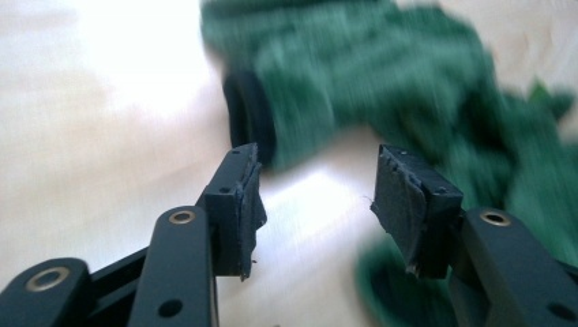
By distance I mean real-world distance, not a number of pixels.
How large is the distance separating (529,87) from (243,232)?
0.832 feet

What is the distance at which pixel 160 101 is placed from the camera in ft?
0.511

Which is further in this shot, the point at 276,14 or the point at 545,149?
the point at 276,14

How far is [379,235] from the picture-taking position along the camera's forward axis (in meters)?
0.135

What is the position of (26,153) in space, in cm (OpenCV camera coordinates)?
(-11.4, -0.5, 12.8)

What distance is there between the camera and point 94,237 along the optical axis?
11.5 cm

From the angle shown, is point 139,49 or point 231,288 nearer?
point 231,288

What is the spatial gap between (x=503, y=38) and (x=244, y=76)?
25.5cm

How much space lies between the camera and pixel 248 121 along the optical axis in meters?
0.123

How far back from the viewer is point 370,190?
14.8cm

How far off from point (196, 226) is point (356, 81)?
12.2cm

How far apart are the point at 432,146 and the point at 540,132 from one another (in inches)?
2.21

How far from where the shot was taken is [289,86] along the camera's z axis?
14.6cm

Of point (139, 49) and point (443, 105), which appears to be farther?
point (139, 49)

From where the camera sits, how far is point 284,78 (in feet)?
0.483

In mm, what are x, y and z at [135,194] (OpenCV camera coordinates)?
(-66, 13, 127)

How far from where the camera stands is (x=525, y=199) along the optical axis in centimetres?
13.3

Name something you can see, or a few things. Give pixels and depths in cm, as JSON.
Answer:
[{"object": "garment", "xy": [381, 87], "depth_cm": 15.2}]
